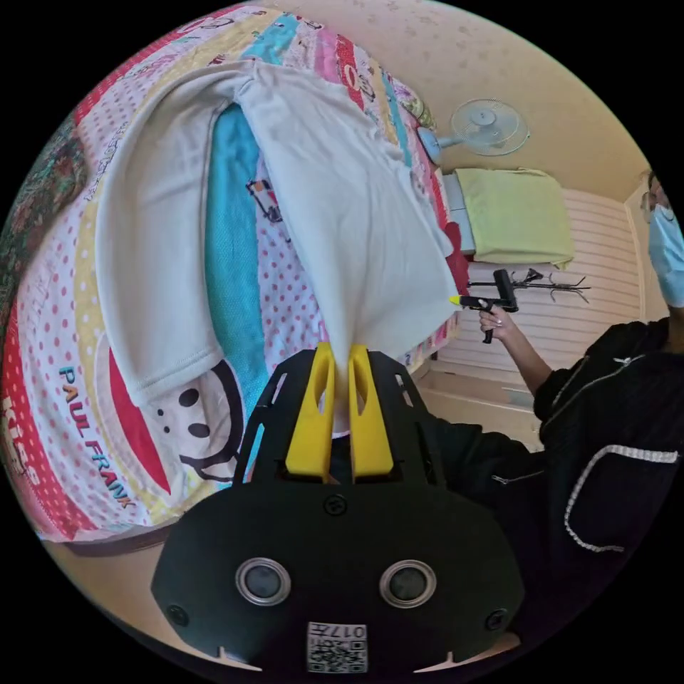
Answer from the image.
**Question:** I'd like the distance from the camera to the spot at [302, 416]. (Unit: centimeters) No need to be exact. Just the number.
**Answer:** 8

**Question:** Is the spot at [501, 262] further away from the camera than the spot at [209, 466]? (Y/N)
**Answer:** Y

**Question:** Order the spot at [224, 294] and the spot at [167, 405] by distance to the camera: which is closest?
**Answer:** spot at [167, 405]

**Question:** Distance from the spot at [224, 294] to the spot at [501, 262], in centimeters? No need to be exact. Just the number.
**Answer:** 254

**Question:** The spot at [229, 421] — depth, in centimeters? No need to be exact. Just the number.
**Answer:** 22

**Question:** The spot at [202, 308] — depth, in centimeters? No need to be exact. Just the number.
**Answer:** 18

